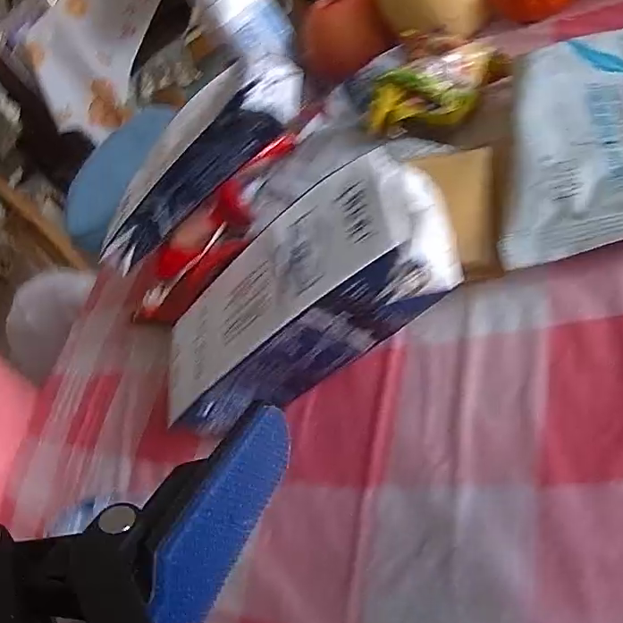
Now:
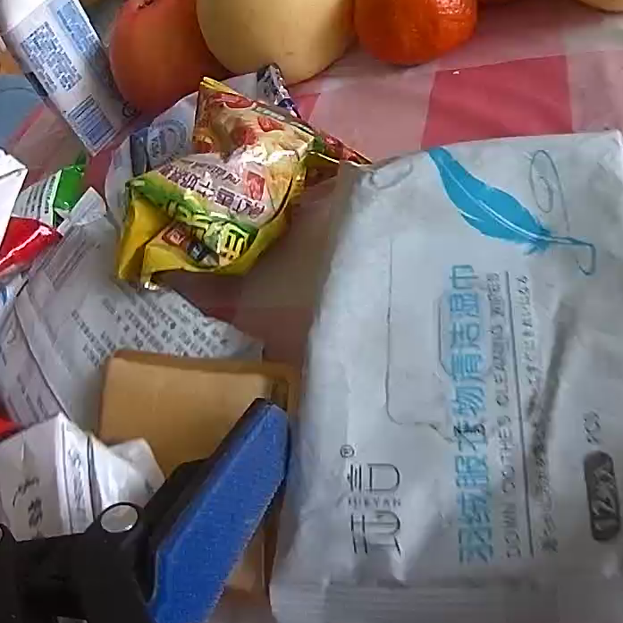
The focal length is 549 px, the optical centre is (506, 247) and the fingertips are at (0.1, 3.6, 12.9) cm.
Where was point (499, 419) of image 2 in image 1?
out of view
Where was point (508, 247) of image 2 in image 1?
[615, 74]
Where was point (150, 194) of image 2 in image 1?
[395, 79]
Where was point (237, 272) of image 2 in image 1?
[452, 123]
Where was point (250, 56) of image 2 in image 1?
[425, 22]
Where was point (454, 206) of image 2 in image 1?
[583, 60]
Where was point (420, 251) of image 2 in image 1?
[568, 79]
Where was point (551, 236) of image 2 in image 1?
out of view
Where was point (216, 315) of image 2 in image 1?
[444, 143]
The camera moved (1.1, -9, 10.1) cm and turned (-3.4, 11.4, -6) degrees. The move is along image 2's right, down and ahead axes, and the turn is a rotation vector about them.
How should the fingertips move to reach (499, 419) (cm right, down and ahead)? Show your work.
Match in image 1: out of view, so can't triangulate
Depth ≈ 11.3 cm
Right of the camera ≈ -0.2 cm
Down from the camera ≈ 3.7 cm
From the fingertips = (right, down, depth) − fingertips = (-0.2, 3.7, 11.3) − (0.1, 3.6, 12.9) = (-0.3, 0.1, -1.6) cm
Between the fingers? yes
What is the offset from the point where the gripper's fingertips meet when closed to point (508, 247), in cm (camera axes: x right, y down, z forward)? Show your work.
Match in image 1: (615, 74)
Lens distortion: small
Corrected for the turn = (615, 74) rotated by (3.4, -11.4, 6) degrees = (525, 49)
Shift in y = 49 − 247 = -198 px
Pixels from centre = 49 − 247 = -198 px
Depth = (focal length × move down − pixels from centre × move ahead) / shift = (549 × (-9) − (-198) × 10.1) / (-198) = (-4941 − (-1999.8)) / (-198) = -2941.2 / (-198) = 14.9 cm
Right of the camera = (x − centre x) × depth / focal length = (508 − 506) × 14.9 / 549 = 0.1 cm
Down from the camera = (y − centre y) × depth / focal length = (247 − 247) × 14.9 / 549 = 0.0 cm
From the fingertips = (right, down, depth) − fingertips = (0.1, 0.0, 14.9) − (0.1, 3.6, 12.9) = (0.0, -3.6, 2.0) cm
Between the fingers? no
